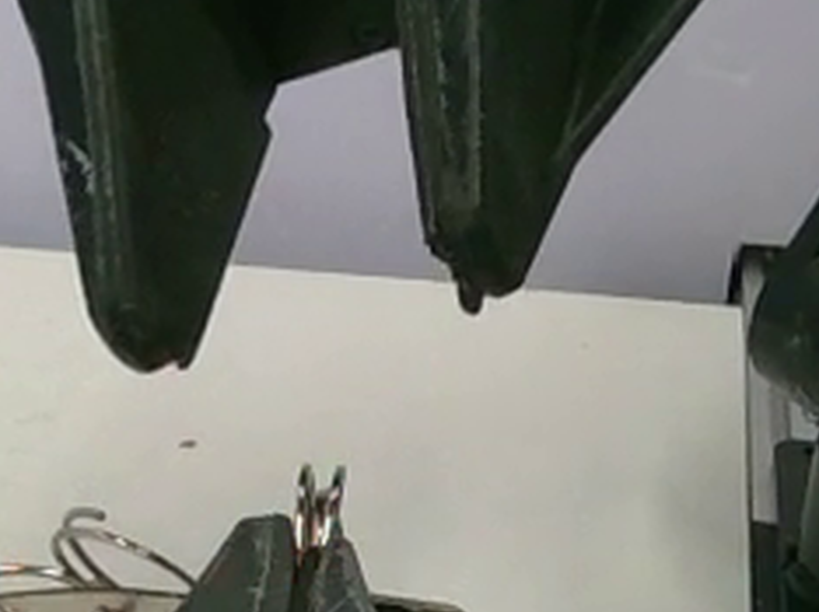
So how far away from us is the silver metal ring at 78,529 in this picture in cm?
55.9 centimeters
